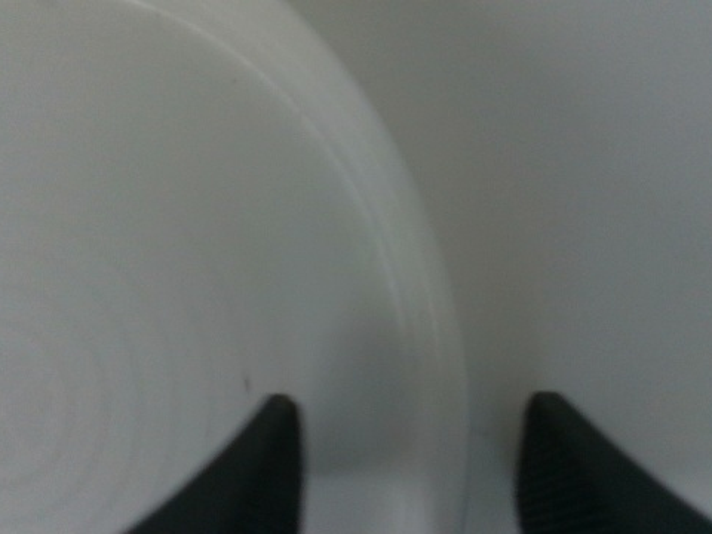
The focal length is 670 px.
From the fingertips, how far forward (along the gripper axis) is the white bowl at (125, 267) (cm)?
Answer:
2.1 cm
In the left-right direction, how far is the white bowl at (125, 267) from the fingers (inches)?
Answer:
left 2.1 in
